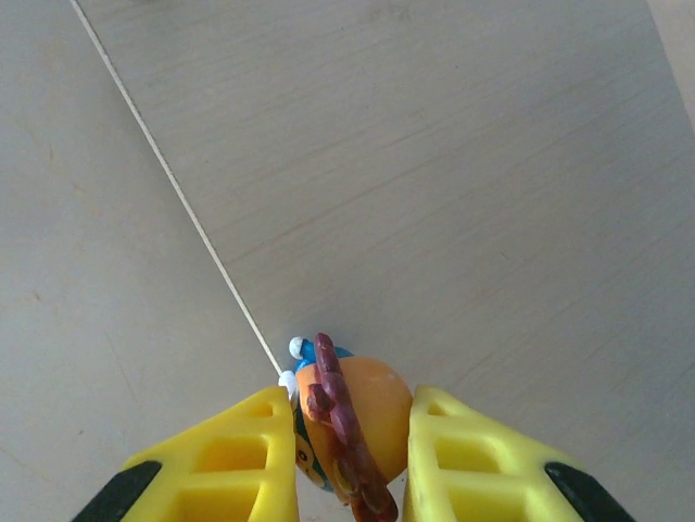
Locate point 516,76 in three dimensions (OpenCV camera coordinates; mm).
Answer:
(60, -64, 148)

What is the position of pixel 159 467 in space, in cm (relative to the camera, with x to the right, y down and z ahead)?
(-2.7, 3.0, 6.1)

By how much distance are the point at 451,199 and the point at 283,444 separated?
0.10m

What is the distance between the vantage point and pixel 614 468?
16.2 centimetres

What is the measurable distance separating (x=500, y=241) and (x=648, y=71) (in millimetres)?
102

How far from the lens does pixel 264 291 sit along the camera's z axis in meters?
0.12

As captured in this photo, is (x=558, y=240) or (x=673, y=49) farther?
(x=673, y=49)

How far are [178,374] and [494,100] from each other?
0.16 m

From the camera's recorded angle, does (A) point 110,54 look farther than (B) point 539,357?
No

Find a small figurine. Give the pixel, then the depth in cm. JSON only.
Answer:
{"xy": [349, 419], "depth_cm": 7.5}

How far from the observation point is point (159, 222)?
168 millimetres

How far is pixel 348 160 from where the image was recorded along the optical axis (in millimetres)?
126

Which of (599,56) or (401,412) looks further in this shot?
(599,56)

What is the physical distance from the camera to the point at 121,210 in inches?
6.42

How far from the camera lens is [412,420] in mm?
75

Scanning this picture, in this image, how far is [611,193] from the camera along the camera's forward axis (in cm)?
16.3

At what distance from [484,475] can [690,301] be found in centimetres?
17.3

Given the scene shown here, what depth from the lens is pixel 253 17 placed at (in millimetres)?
117
